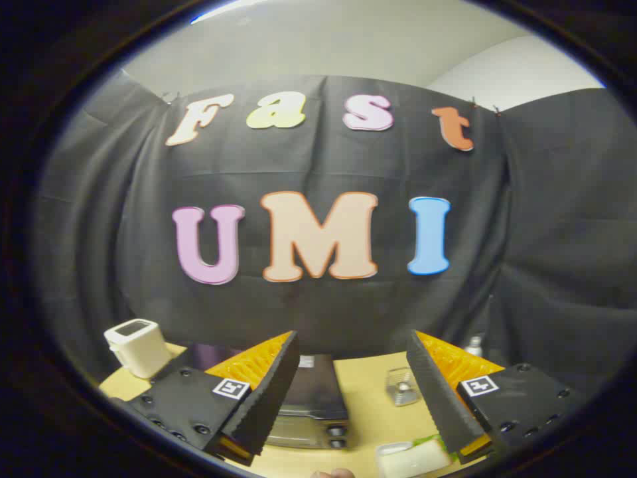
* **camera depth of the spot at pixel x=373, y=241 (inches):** 28.0
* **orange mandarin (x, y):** orange mandarin not found
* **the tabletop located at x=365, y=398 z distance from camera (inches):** 16.1
